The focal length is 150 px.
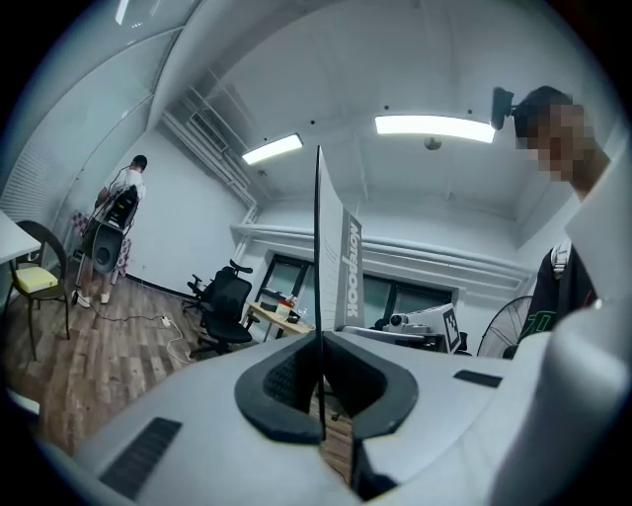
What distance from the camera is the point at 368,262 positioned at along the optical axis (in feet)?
7.408

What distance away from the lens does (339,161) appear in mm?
2270

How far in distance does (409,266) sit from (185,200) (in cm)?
413.8

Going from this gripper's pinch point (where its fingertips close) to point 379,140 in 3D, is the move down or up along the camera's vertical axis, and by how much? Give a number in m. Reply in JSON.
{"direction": "up", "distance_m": 1.683}

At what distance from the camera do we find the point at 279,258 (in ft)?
10.775

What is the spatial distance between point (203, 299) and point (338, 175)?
3.276m

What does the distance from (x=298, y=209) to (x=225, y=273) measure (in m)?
2.048

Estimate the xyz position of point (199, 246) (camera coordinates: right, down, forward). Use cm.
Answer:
(-246.1, -19.6, 263.5)

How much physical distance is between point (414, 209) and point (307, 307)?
8.345 ft

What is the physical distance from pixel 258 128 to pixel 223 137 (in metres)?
0.708

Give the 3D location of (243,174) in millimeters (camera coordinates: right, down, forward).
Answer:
(-1632, -1783, 2827)

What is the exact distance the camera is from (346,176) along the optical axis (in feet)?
8.179

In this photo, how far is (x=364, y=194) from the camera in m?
2.404

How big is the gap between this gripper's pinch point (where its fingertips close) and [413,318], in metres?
0.172

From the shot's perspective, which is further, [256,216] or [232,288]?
[256,216]

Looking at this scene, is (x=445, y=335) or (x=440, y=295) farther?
(x=440, y=295)

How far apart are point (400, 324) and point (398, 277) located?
2184mm

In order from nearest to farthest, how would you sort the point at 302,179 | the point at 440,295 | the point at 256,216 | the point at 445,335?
the point at 445,335
the point at 440,295
the point at 302,179
the point at 256,216

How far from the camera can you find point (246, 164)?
2.779 metres

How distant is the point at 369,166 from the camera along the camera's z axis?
7.056ft

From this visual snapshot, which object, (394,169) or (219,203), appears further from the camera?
(219,203)

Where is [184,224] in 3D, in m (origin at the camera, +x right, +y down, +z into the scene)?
(-2.602, -0.606, 2.297)

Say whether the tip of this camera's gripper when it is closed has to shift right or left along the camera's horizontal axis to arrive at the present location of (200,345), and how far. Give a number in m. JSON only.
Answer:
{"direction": "left", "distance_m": 1.447}

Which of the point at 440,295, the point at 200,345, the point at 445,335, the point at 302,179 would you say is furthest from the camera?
the point at 302,179

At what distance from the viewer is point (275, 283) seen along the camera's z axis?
3.142 m

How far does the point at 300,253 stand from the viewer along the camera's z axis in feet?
9.237

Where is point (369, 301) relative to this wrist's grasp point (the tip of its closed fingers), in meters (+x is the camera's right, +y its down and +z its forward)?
(0.822, 0.688, 2.168)
